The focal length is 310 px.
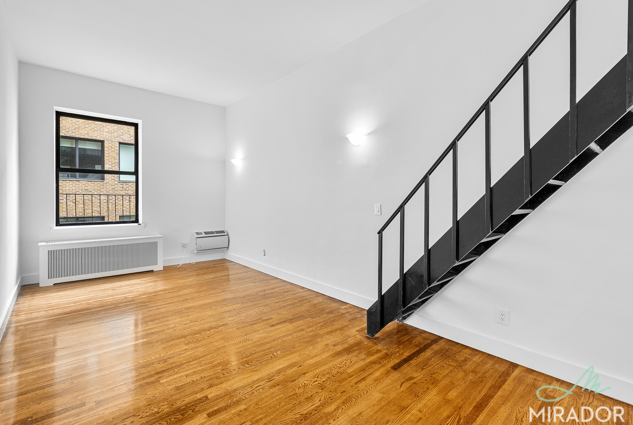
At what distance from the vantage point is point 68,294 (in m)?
3.93

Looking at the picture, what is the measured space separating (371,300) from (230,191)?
3.75 metres

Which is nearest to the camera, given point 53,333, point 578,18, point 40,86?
point 578,18

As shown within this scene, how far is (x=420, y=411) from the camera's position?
1806 mm

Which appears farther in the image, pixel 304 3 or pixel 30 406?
pixel 304 3

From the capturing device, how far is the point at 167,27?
331 centimetres

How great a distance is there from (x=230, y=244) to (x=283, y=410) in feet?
14.9

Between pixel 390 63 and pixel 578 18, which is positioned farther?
pixel 390 63

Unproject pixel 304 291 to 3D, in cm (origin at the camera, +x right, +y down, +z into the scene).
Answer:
(-15, 105, 411)

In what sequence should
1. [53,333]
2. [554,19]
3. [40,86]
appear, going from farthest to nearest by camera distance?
[40,86], [53,333], [554,19]

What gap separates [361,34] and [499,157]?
2.07m

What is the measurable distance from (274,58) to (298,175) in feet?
5.05

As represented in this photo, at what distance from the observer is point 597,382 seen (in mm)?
1978

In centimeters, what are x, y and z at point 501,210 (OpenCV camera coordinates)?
(120, -2, 202)

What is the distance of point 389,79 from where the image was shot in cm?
318

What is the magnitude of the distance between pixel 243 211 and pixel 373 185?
2998 millimetres

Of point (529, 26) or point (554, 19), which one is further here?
point (529, 26)

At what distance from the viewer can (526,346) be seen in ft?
7.51

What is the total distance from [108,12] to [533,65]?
149 inches

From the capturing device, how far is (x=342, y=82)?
12.2ft

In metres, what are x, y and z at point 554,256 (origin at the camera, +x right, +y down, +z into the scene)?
(1.65, 0.30, 2.15)

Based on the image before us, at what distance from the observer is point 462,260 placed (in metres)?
2.20

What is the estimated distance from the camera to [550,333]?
2.18 m
